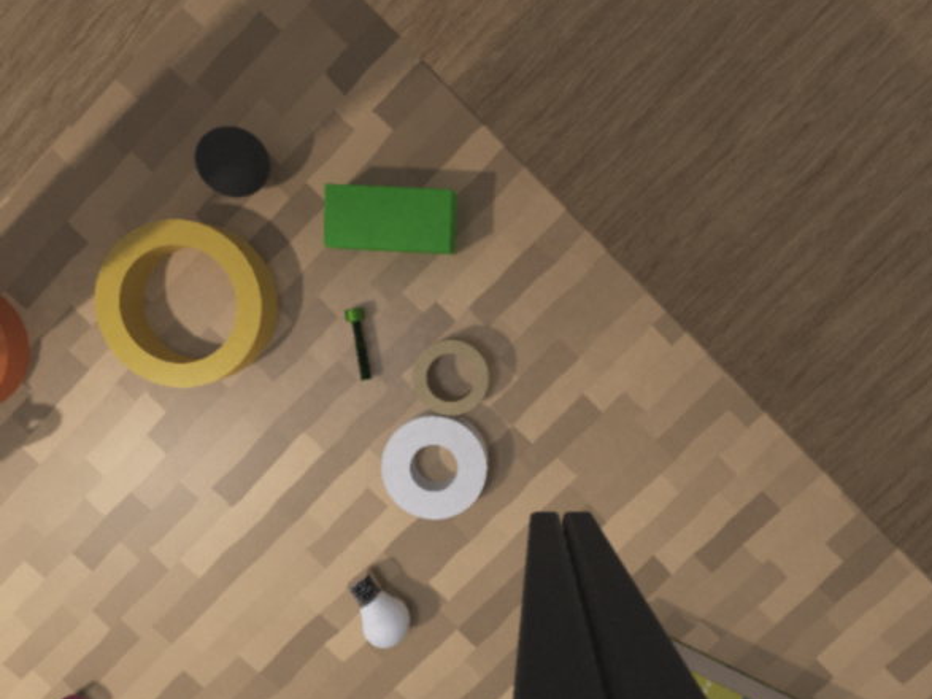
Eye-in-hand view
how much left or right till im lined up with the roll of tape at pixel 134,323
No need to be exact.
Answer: Left by 26 cm
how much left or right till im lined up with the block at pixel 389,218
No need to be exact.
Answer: Left by 9 cm
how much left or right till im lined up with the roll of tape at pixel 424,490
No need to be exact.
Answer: Left by 7 cm
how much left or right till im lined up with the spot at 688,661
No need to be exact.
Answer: Right by 11 cm
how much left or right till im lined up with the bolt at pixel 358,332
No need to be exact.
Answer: Left by 12 cm
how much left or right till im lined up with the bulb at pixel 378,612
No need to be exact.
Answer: Left by 10 cm
